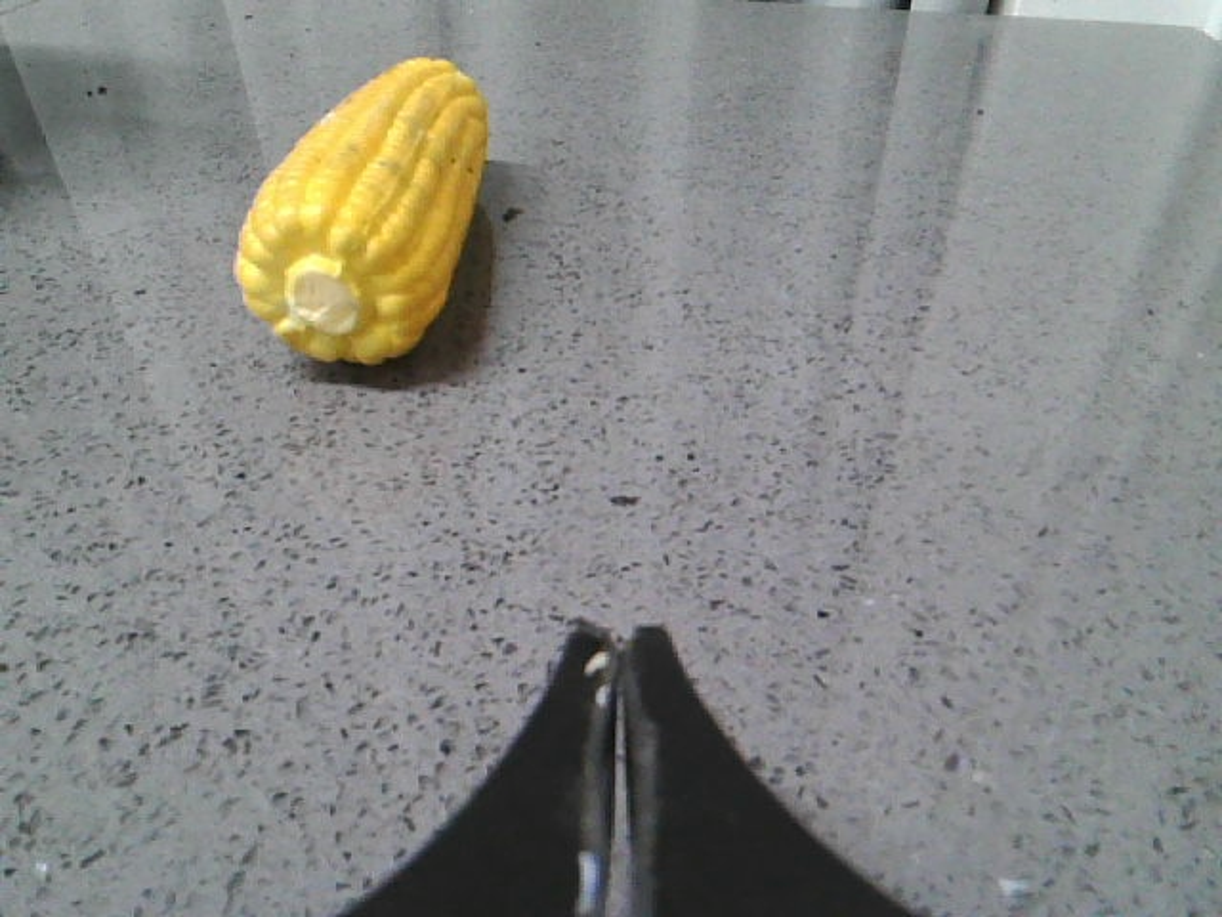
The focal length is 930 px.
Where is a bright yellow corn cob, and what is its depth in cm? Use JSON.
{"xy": [367, 209], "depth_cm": 21.9}
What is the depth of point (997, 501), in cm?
21.3
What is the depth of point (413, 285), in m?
0.227
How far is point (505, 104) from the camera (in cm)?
42.6
